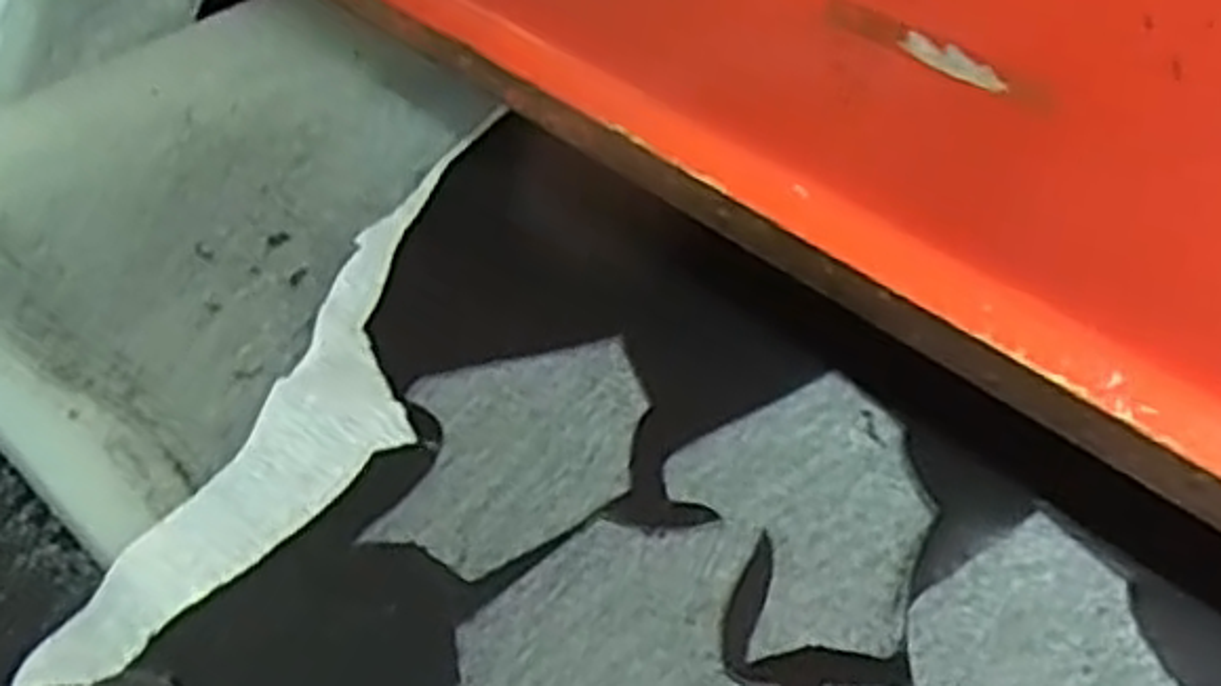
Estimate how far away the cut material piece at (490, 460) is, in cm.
51.4
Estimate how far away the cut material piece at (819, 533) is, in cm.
49.1
